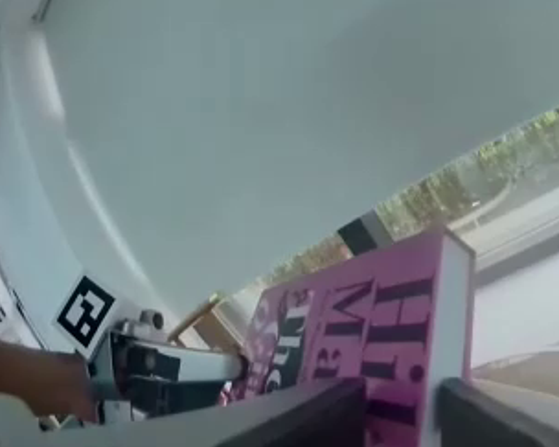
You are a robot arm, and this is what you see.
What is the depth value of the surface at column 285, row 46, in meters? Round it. approx. 0.62 meters
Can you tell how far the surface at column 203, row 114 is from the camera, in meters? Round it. approx. 0.80 meters
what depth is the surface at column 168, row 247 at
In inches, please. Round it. approx. 42 inches
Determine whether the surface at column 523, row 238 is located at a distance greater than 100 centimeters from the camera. nope
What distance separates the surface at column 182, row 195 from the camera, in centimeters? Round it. approx. 94 centimeters
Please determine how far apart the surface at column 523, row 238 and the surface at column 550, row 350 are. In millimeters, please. approx. 421 millimeters
